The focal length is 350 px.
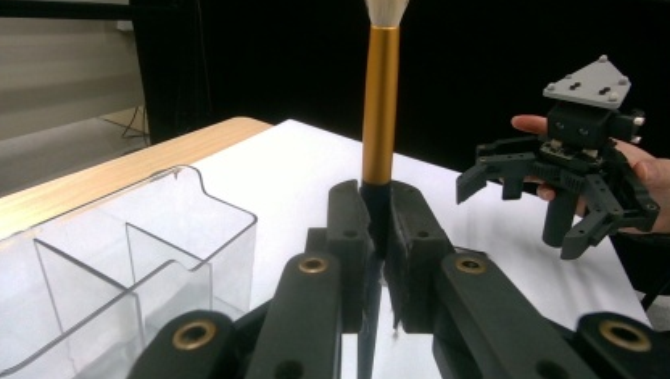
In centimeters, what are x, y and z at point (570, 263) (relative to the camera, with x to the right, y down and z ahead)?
(25.9, 8.1, 37.8)

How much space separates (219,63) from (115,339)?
4.496ft

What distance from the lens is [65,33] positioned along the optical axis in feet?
4.056

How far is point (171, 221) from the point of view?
8.58 inches

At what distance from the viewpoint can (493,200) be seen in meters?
0.478

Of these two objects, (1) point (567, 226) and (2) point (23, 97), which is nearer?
(1) point (567, 226)

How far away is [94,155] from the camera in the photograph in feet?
5.272

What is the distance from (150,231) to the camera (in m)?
0.205

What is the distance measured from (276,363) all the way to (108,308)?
104mm

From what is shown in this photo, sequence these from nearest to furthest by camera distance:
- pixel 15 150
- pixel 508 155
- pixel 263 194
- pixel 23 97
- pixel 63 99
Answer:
pixel 508 155, pixel 263 194, pixel 23 97, pixel 63 99, pixel 15 150

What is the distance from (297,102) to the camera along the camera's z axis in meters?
1.280

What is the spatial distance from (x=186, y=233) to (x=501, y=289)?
8.33 inches

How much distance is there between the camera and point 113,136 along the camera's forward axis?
5.716ft

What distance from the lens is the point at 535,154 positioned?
316mm

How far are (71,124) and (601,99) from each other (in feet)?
6.773

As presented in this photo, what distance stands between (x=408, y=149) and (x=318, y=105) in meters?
0.357

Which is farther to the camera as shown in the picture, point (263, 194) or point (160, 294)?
point (263, 194)

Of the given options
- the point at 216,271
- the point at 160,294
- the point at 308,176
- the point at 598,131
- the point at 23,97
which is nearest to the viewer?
the point at 160,294

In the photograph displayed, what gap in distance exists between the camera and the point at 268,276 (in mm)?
284

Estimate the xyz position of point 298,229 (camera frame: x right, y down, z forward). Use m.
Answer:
(-0.036, 0.040, 0.345)

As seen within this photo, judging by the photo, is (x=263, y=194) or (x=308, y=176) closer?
(x=263, y=194)

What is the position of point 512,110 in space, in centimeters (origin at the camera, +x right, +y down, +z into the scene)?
(52.3, -23.3, 101.6)

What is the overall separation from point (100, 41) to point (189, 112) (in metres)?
0.437
